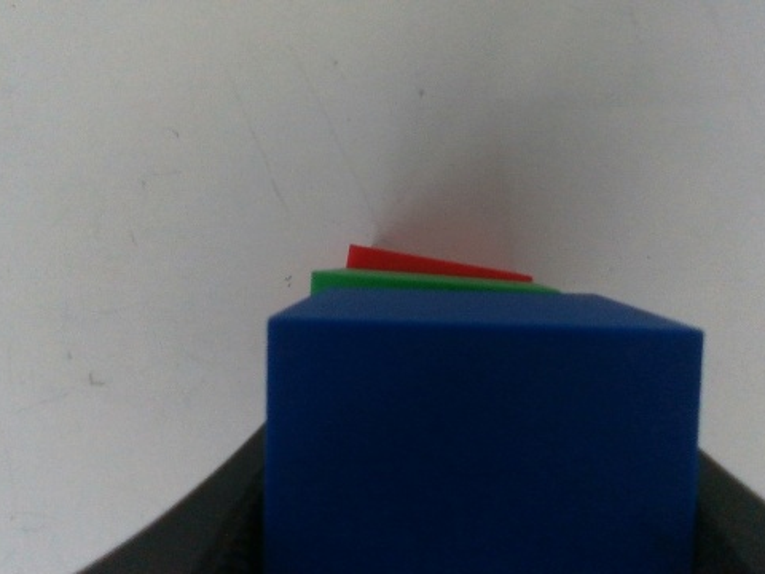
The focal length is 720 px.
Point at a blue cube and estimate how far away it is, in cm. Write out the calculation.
Position in the image: (485, 413)
Edges: (266, 432), (697, 432)
Size in pixels = 697 - 266 = 431 px
Actual size ≈ 5.6 cm
Distance from the camera = focal length * actual size / size in pixels = 720 * 5.6 / 431 = 9.4 cm
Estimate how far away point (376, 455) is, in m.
0.092
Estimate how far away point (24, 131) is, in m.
0.241
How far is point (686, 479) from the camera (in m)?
0.091
